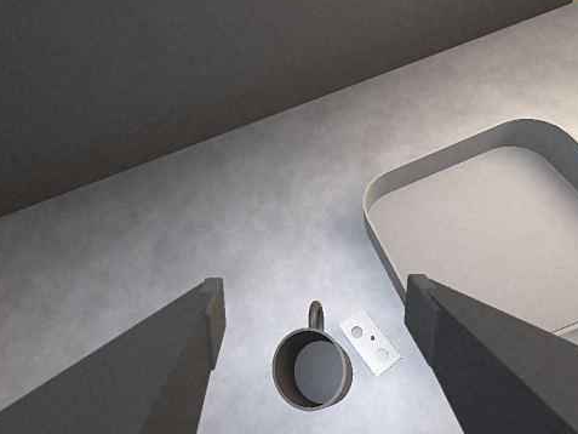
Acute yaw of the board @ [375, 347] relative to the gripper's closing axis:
57°
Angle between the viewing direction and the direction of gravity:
29°
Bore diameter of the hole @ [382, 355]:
16mm
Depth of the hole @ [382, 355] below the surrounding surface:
8mm
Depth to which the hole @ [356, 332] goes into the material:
11mm
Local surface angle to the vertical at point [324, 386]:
90°
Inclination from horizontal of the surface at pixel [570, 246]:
0°
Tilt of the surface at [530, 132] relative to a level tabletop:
90°
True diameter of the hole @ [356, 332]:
15mm
